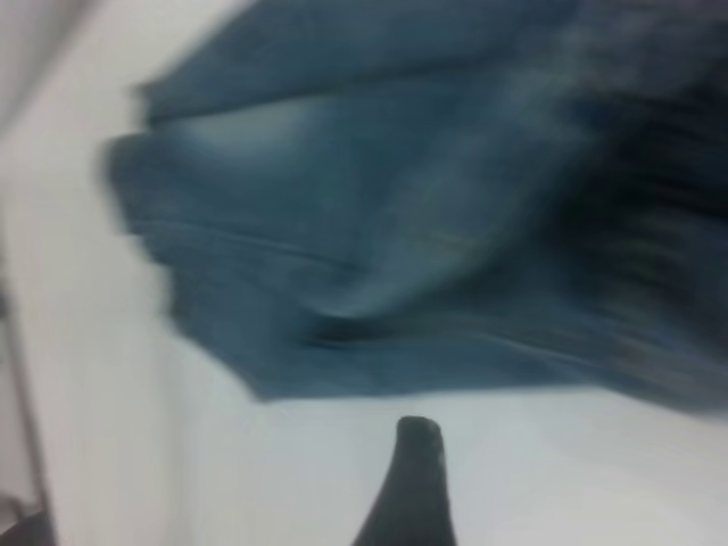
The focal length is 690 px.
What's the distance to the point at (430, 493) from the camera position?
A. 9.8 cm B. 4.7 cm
A. 9.8 cm

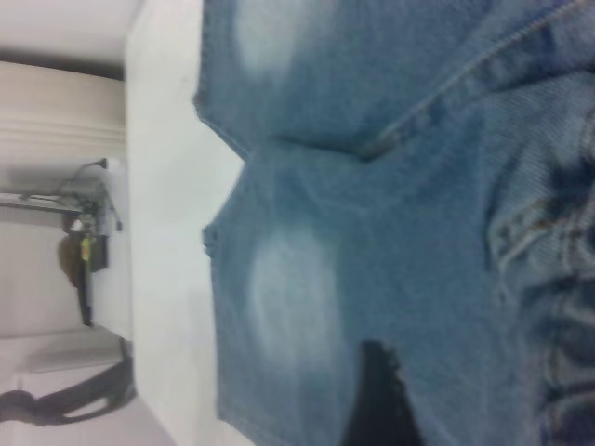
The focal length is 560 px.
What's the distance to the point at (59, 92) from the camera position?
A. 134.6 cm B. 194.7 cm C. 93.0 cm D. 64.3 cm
C. 93.0 cm

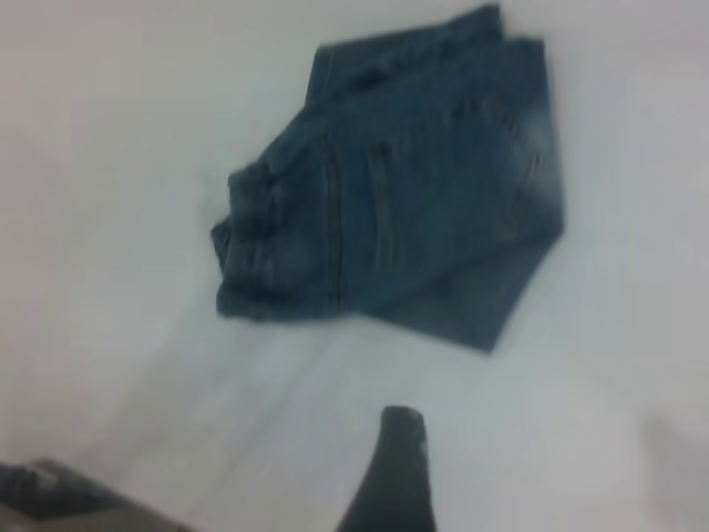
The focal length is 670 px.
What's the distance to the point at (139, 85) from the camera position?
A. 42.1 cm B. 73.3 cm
B. 73.3 cm

